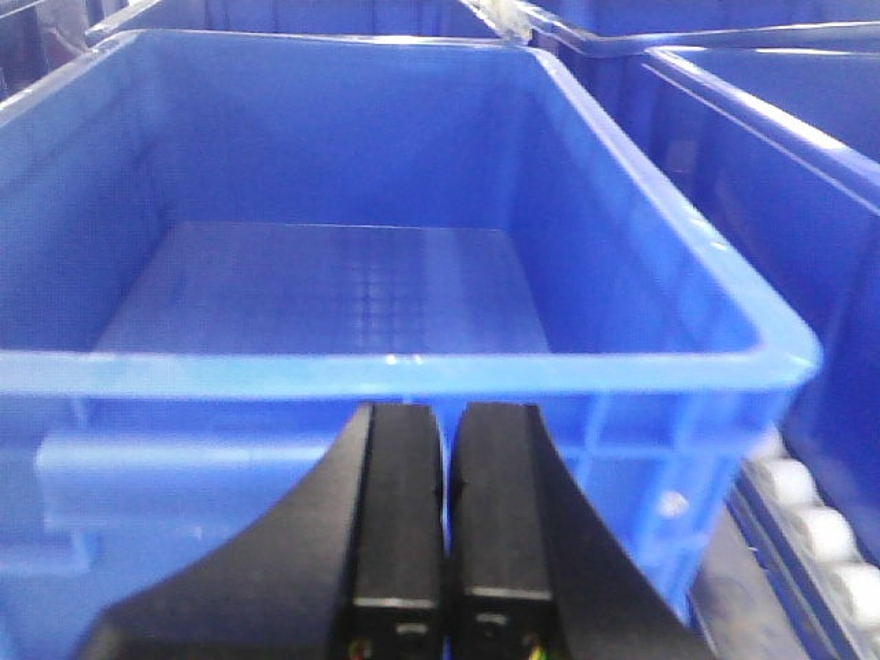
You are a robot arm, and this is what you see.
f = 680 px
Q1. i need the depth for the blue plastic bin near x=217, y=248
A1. about 21.7 inches

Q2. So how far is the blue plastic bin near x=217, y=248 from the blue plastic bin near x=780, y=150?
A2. about 16.0 inches

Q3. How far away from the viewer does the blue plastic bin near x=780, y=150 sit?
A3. about 15.6 inches

